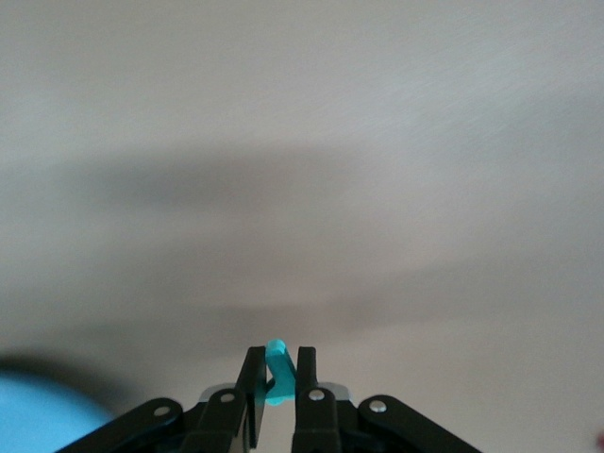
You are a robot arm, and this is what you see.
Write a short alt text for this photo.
A black robot gripper with a small teal object between its fingertips, above a plain grey surface with soft shadows.
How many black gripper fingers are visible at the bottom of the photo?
Two black gripper fingers are visible.
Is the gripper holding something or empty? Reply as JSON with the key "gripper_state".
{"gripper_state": "holding something"}
Camera-to-small teal letter seen at (277, 357) range (centimetres)? Round it. Answer in a sentence.
I'd say 16 cm.
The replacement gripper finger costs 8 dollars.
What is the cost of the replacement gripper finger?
8 dollars
